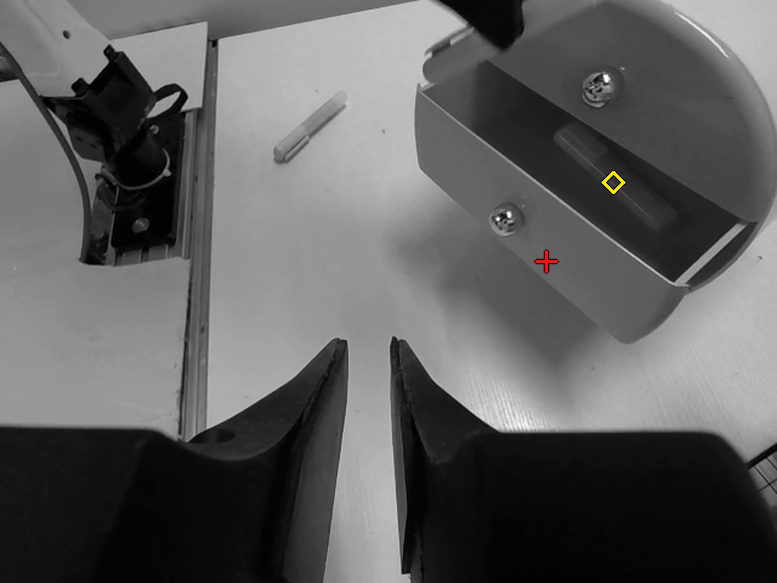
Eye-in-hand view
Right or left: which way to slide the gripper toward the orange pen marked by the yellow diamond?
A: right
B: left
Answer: A
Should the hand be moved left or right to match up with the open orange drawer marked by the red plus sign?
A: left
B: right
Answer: B
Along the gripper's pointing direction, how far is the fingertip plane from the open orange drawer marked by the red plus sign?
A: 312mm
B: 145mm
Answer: B
